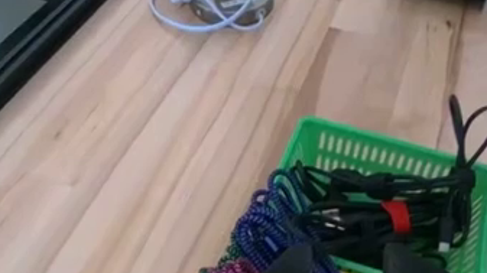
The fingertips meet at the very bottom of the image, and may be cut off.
What lateral offset do the fingertips have to make up to be aligned with the red strap?

right 52 millimeters

How much space is there between your fingertips and the green plastic basket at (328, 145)?

about 267 millimeters

Determine if the end effector, advanced 130 millimeters along its pointing direction, would still be short of the red strap. True or false?

true

